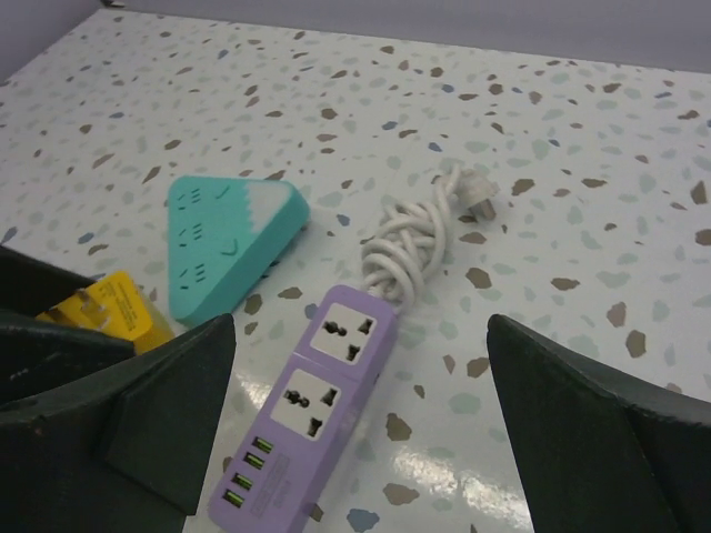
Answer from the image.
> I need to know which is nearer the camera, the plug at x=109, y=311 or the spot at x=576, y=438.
the spot at x=576, y=438
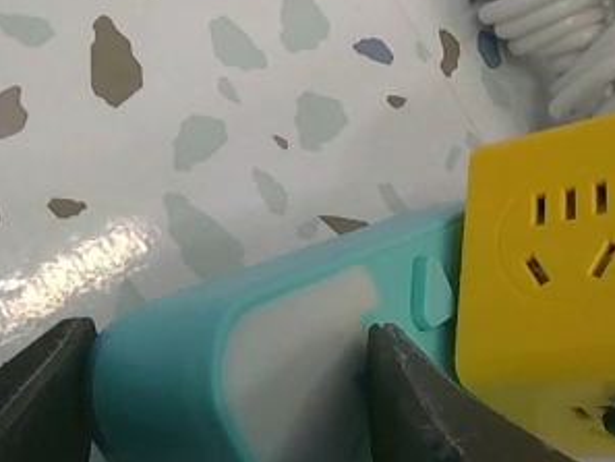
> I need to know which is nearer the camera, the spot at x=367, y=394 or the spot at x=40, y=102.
the spot at x=367, y=394
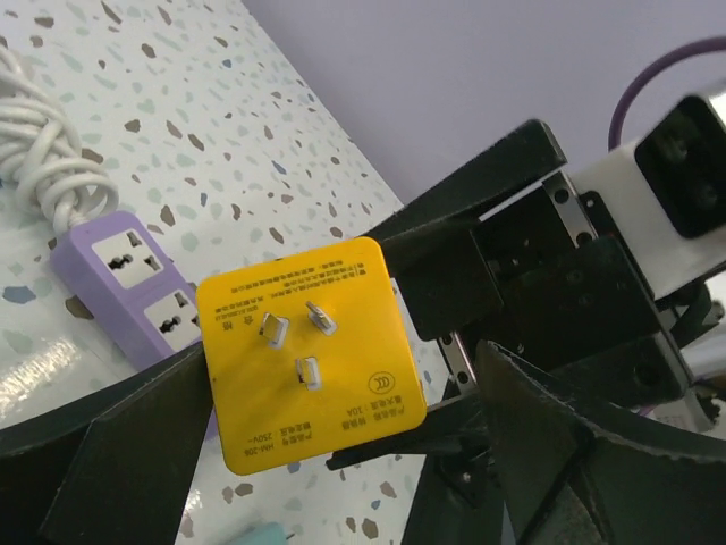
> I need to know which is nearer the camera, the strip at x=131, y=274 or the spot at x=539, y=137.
the spot at x=539, y=137
